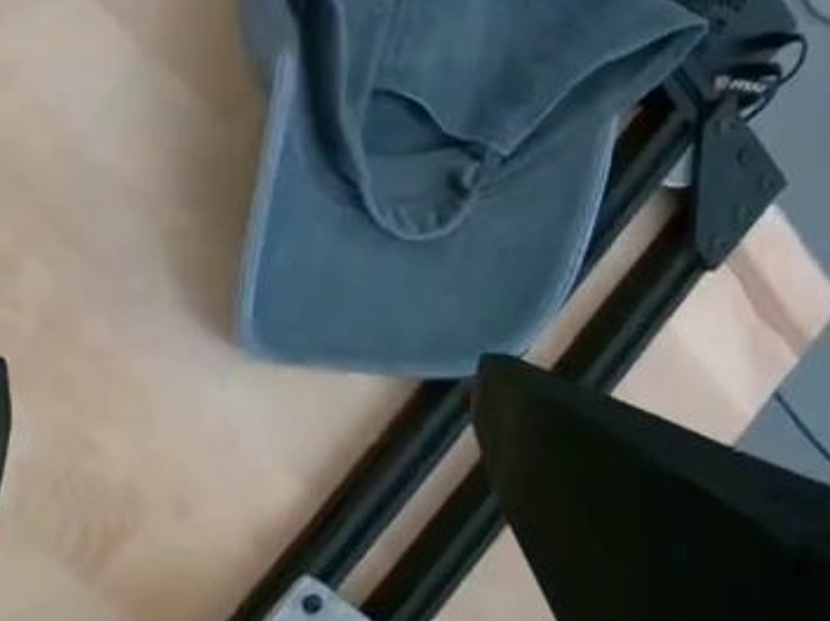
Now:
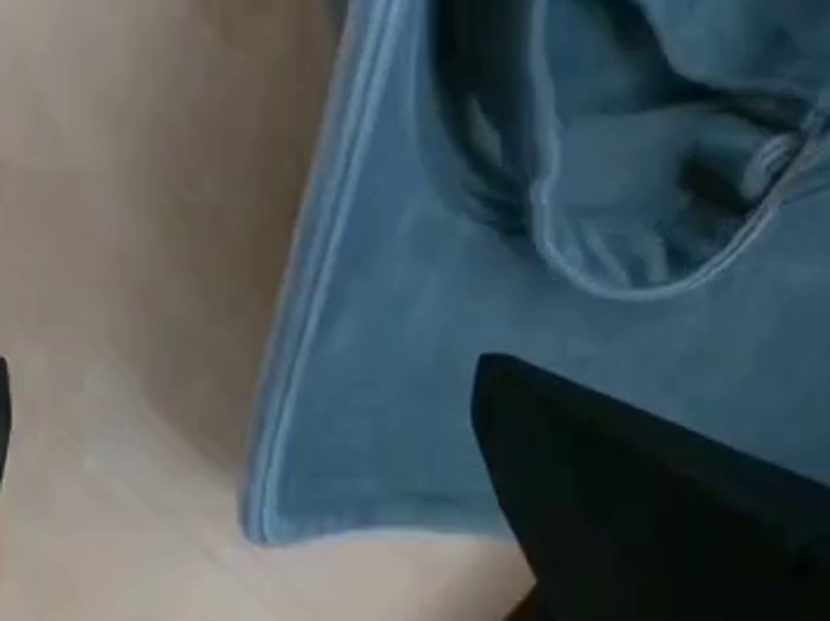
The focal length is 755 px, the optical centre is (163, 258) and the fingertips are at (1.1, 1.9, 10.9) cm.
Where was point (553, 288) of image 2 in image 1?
[383, 236]
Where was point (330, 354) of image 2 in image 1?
[271, 267]
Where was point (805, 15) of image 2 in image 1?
[493, 105]
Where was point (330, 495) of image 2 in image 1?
[280, 342]
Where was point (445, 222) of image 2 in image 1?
[328, 205]
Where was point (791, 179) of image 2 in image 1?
[481, 181]
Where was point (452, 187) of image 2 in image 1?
[330, 189]
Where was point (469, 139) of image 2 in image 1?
[338, 167]
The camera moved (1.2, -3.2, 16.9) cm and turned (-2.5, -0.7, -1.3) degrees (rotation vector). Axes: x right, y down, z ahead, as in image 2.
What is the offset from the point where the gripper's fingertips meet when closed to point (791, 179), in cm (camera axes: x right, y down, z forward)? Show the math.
In image 1: (481, 181)
Lens distortion: small
With the camera's turn undone = (481, 181) rotated by (2.5, 0.7, 1.3) degrees = (496, 154)
Disparity in x = 496 − 791 = -295 px
Pixels from centre = 496 − 163 = 333 px
Depth = (focal length × move right − pixels from centre × move ahead) / disparity = (755 × 1.2 − 333 × 16.9) / (-295) = (906 − 5627.7) / (-295) = -4721.7 / (-295) = 16.0 cm
Right of the camera ≈ 13.5 cm
Down from the camera ≈ -1.7 cm
Offset = (right, down, depth) − fingertips = (13.5, -1.7, 16.0) − (1.1, 1.9, 10.9) = (12.4, -3.6, 5.1) cm
Is that point where the fingertips would close? no
